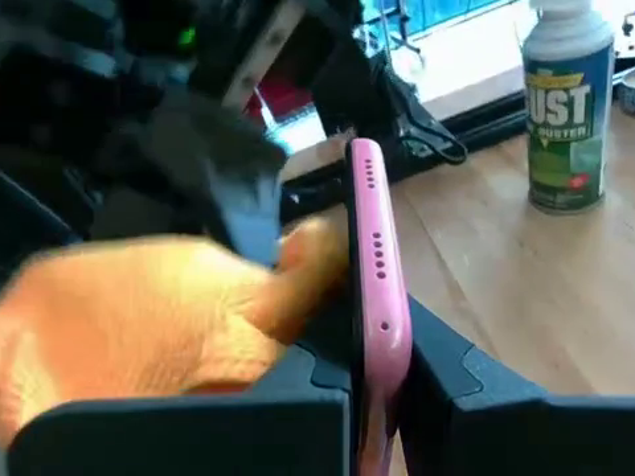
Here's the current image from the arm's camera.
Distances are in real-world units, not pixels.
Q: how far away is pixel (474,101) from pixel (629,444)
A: 63.4 cm
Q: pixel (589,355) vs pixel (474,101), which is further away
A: Pixel (474,101)
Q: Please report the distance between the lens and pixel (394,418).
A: 7.5 cm
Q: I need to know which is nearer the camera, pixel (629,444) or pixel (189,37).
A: Pixel (629,444)
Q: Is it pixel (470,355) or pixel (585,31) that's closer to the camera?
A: Pixel (470,355)
